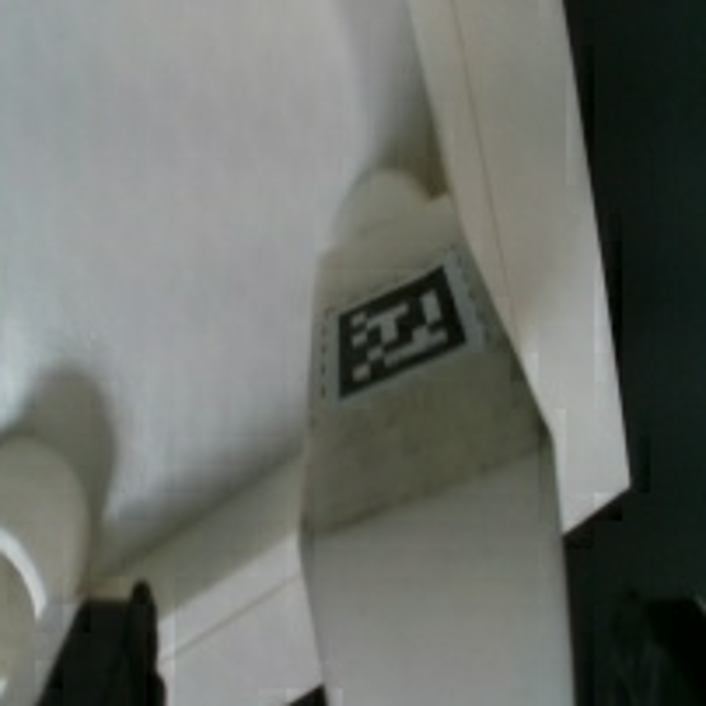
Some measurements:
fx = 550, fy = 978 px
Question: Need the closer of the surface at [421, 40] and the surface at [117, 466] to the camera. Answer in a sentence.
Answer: Of the surface at [421, 40] and the surface at [117, 466], the one in front from the camera's view is the surface at [421, 40].

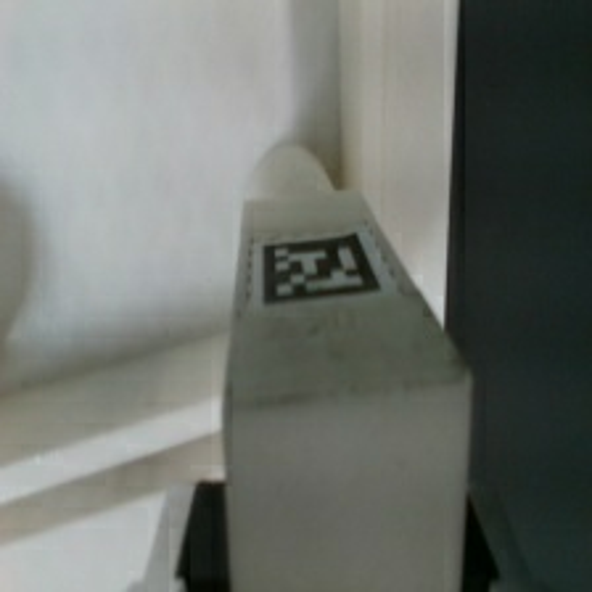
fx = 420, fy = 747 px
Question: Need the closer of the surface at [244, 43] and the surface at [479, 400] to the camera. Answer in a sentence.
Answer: Of the surface at [244, 43] and the surface at [479, 400], the one in front from the camera's view is the surface at [244, 43].

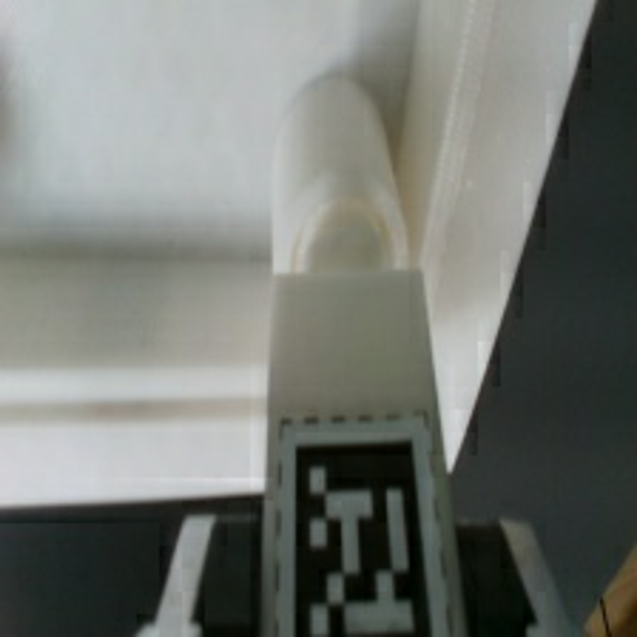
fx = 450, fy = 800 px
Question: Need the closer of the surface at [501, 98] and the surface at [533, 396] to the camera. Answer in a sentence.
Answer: Of the surface at [501, 98] and the surface at [533, 396], the one in front from the camera's view is the surface at [501, 98].

